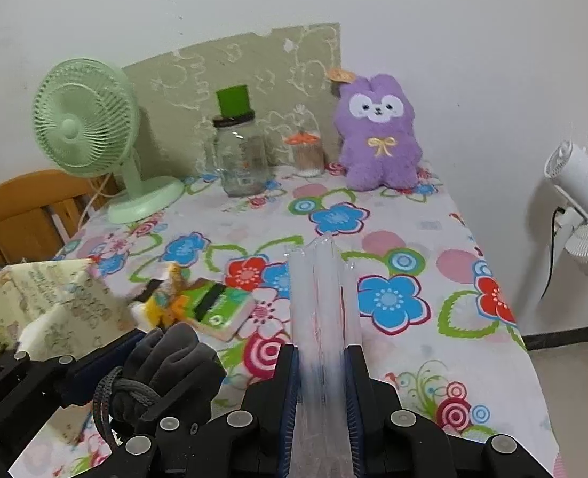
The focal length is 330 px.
In camera coordinates, the surface at (120, 362) has a depth of 5.1 inches.
In camera coordinates, the surface at (212, 435) has a depth of 2.7 inches.
In camera coordinates, the surface at (227, 200) has a depth of 22.1 inches.
In camera coordinates, the surface at (425, 110) has a depth of 22.7 inches.
